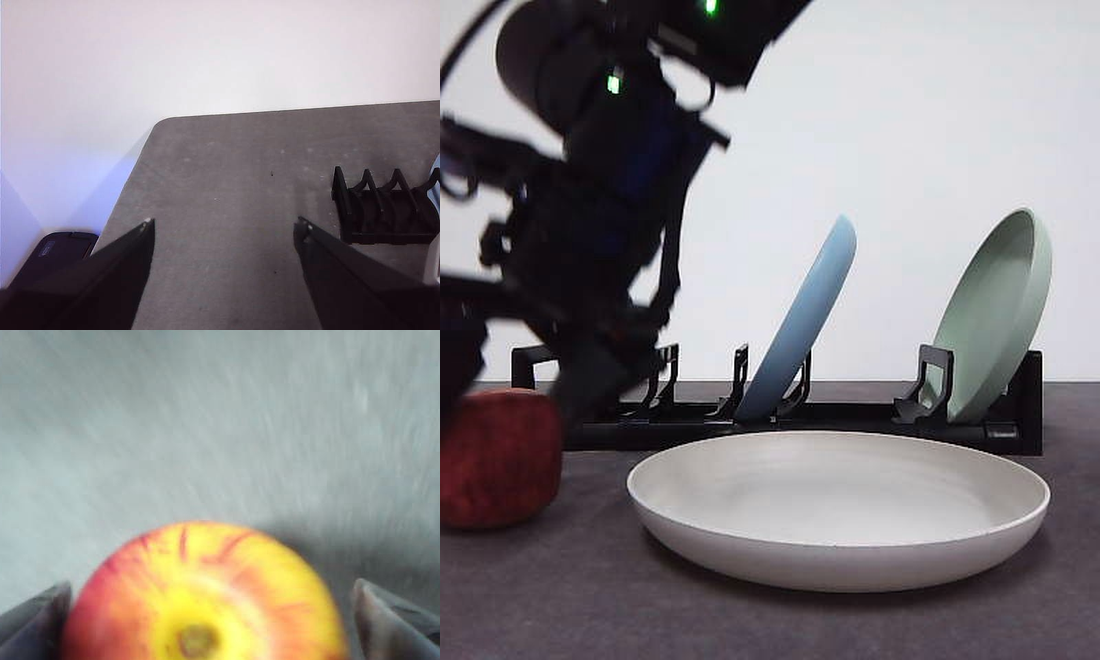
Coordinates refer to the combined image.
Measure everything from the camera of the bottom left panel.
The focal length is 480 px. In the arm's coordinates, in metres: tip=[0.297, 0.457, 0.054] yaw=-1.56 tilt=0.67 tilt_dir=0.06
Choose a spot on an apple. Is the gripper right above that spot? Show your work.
Apple: at (202, 657)
Going straight down, the gripper lands at: (215, 594)
Offset right in the image: about -0.001 m
Offset up in the image: about -0.016 m
Image right, in the arm's axes = (cos(yaw), sin(yaw)) = (cos(-1.56), sin(-1.56)) = (0.011, -1.000)
Image up, in the arm's axes = (-sin(yaw), cos(yaw)) = (1.000, 0.011)
Move = offset right * image right + offset up * image up = -0.001 * (0.011, -1.000) + (-0.016) * (1.000, 0.011) = (-0.016, 0.001) m
Goal = tip + move = (0.297, 0.457) + (-0.016, 0.001) = (0.281, 0.458) m
Length of the move = sqrt((-0.016)^2 + 0.001^2) = 0.016 m
Lined up (within 0.02 m)? 0.016 < 0.02, so yes
